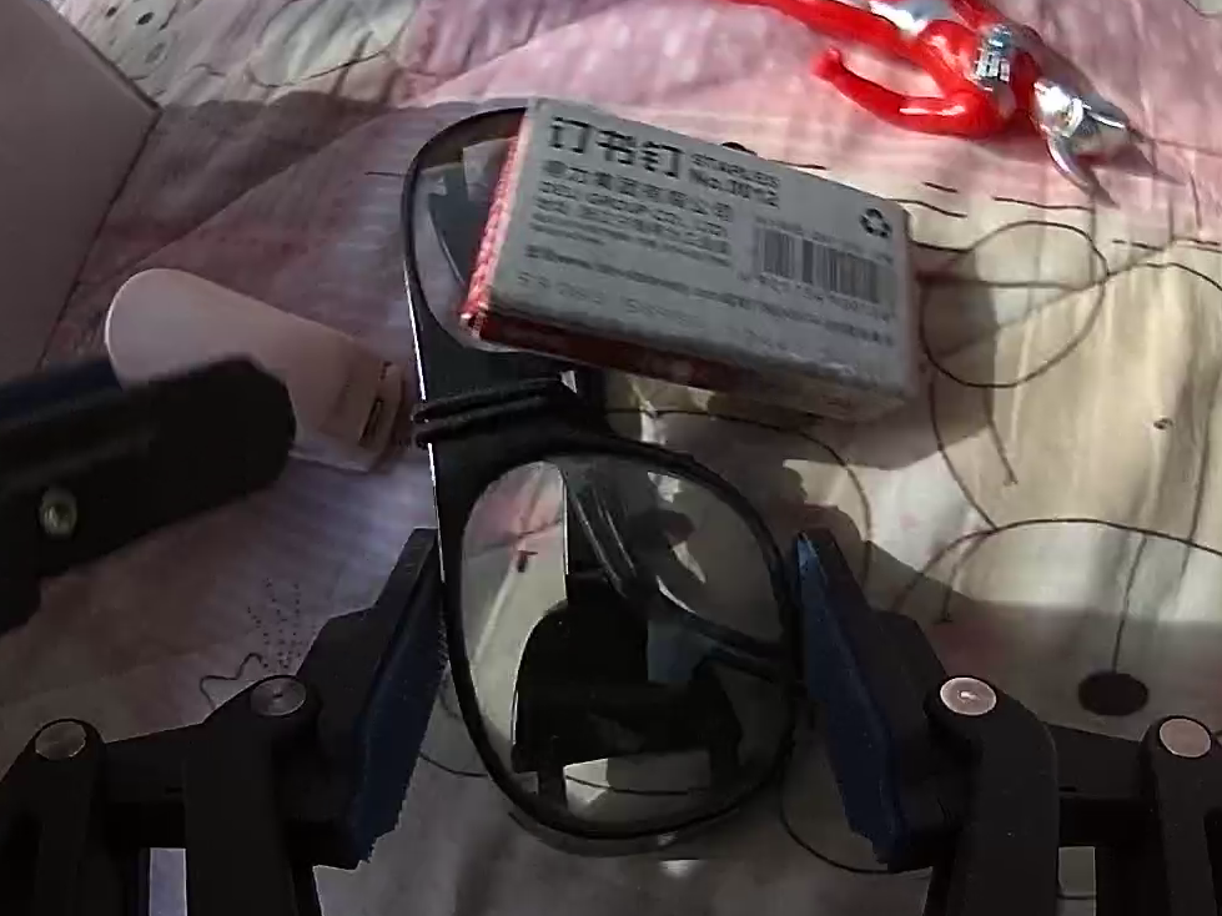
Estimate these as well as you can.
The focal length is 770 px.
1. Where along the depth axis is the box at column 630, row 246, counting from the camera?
10.9 centimetres
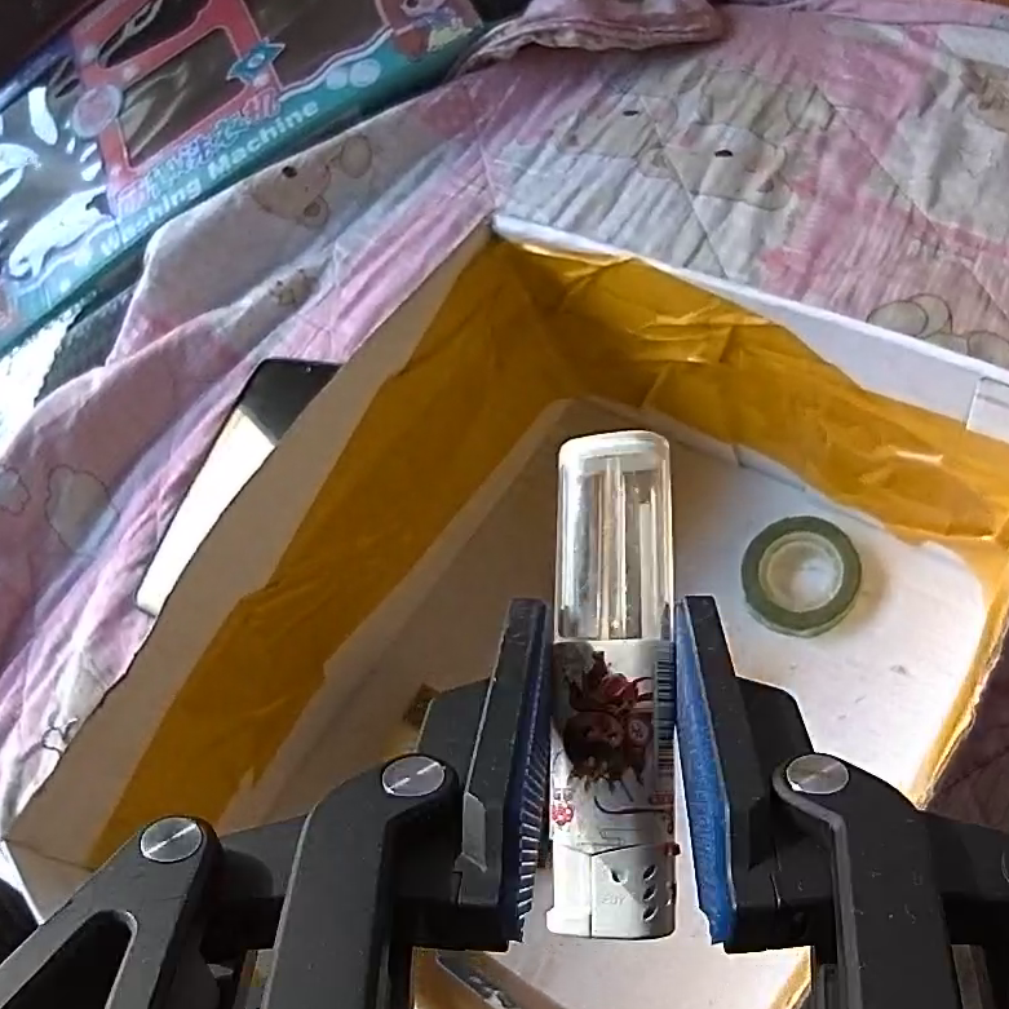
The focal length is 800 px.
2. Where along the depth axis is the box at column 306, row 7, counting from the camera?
55.3 centimetres
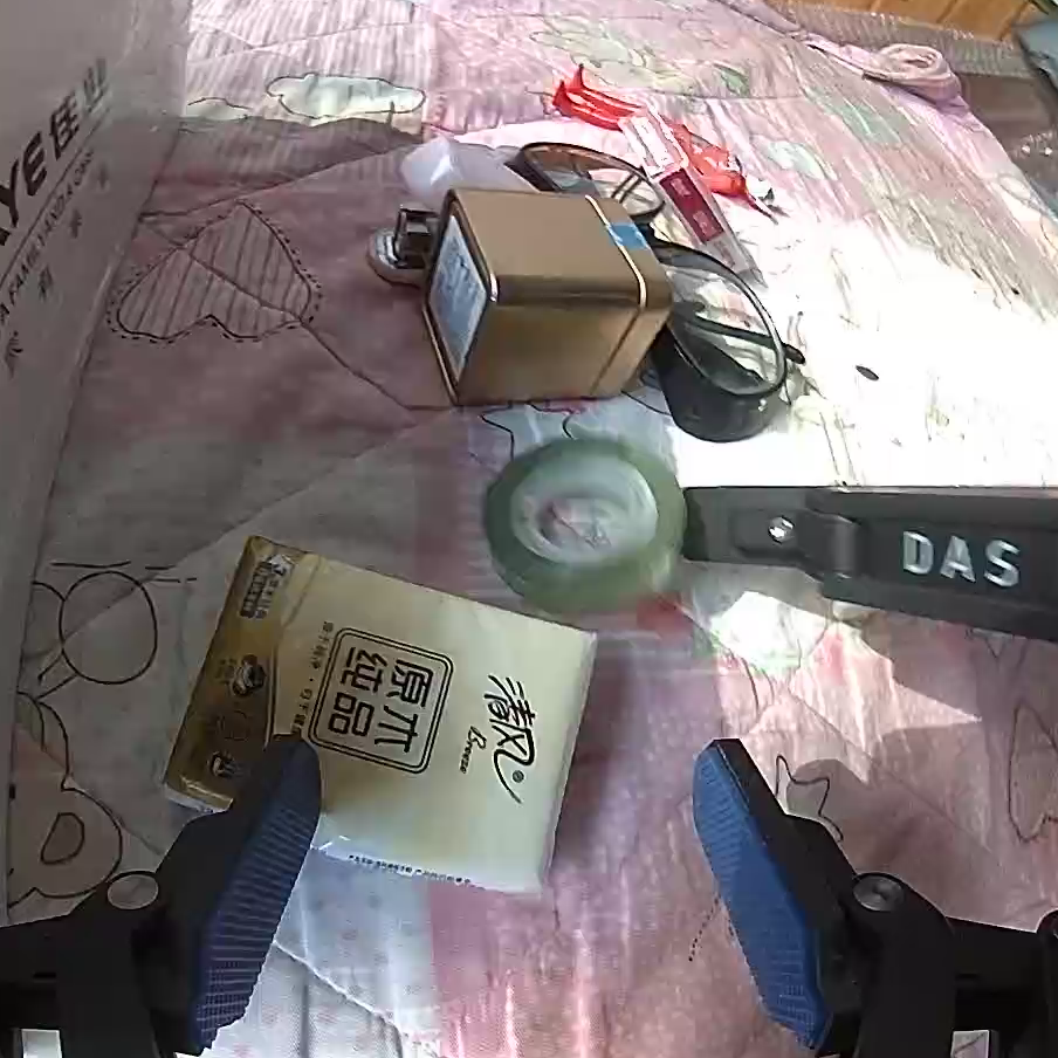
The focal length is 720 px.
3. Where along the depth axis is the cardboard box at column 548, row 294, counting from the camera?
16.6 centimetres
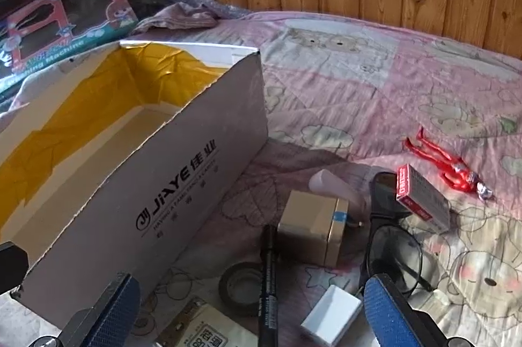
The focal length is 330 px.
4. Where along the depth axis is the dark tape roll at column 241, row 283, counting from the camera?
27.7 centimetres
